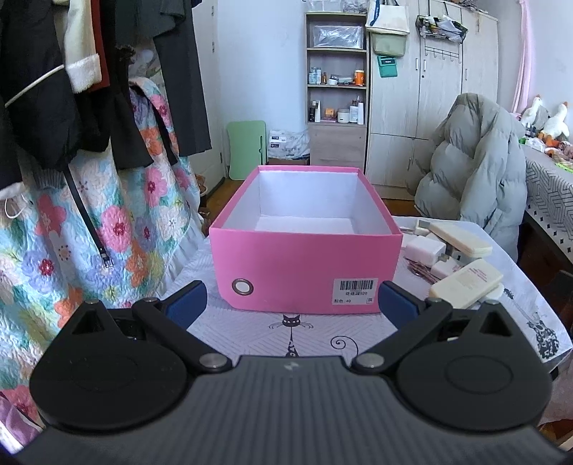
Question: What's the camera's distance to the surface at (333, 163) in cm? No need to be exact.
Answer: ~216 cm.

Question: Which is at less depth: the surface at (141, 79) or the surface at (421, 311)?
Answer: The surface at (421, 311).

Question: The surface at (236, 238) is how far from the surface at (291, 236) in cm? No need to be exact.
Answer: ~6 cm.

